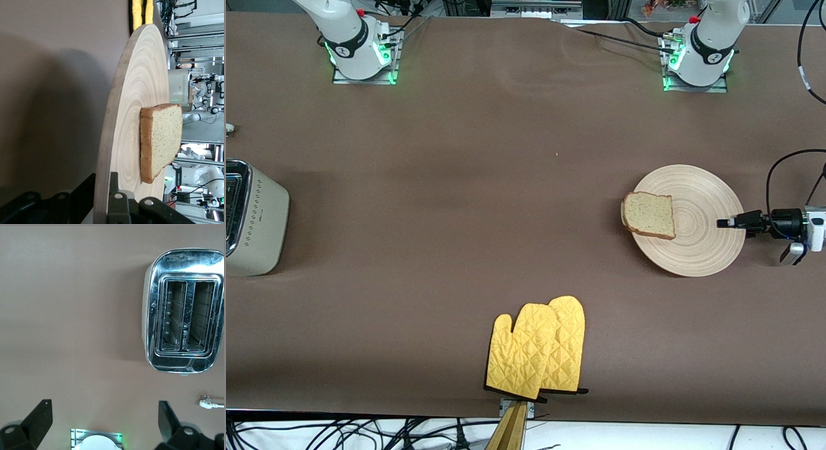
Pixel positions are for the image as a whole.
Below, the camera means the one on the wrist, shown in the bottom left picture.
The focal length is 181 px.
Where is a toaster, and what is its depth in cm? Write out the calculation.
Location: (186, 310)
Endpoints: (178, 372), (191, 247)
Size in pixels = √((191 − 178)² + (372 − 247)²) = 126 px
Physical size ≈ 24.5 cm
Distance from the camera = focal length × physical size ÷ size in pixels = 181 × 24.5 ÷ 126 = 35.2 cm
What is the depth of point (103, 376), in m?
0.604
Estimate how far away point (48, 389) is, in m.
0.629
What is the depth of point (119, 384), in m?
0.609
